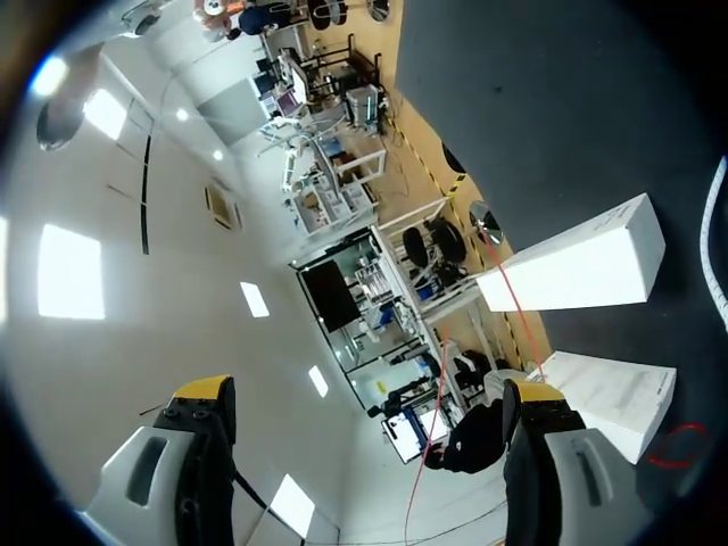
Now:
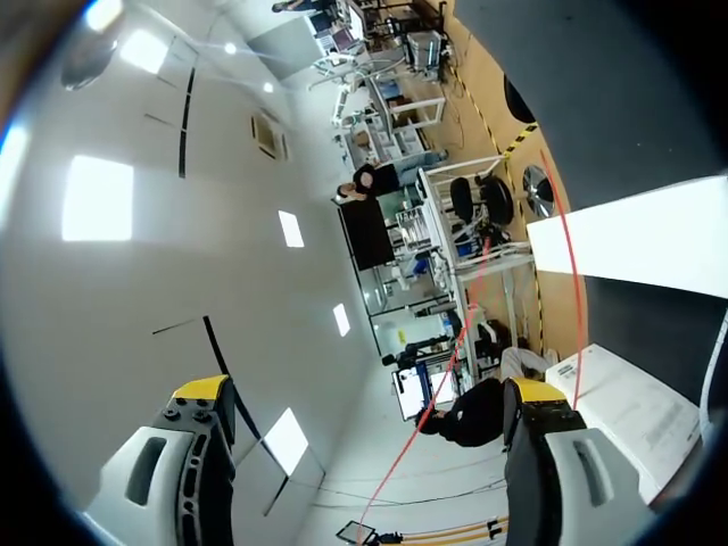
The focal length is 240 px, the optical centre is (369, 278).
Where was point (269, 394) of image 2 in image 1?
[264, 463]
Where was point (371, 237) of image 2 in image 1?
[334, 297]
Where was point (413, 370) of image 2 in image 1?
[401, 415]
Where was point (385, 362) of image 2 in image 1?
[370, 414]
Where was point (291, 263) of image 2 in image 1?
[259, 332]
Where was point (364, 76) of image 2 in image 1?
[309, 139]
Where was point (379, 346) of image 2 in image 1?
[361, 400]
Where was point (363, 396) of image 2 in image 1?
[356, 451]
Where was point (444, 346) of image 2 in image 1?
[425, 386]
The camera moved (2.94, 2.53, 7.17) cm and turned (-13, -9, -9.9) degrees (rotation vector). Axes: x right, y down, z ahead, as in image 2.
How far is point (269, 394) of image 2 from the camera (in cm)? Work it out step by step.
In image 1: (264, 463)
Lens distortion: too large to triangulate
Depth ≈ 206.3 cm
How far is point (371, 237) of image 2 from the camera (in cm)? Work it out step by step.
In image 1: (334, 297)
Lens distortion: small
Without the rotation = (334, 297) rotated by (13, 9, 9.9) degrees = (374, 239)
Disparity in x = 374 − 371 = 3 px, too small to triangulate
Depth ≈ 211.9 cm
